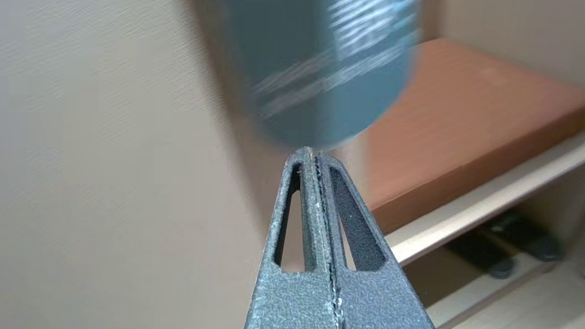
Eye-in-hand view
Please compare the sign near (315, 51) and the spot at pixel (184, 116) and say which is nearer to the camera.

the sign near (315, 51)

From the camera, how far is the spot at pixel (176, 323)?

29.3 centimeters

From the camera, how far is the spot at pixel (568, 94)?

73.8 centimeters

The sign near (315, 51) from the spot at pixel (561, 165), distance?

75.0 centimeters

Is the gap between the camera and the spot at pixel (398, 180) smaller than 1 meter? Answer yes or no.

yes

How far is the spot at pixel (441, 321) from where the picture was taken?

86.9 centimeters

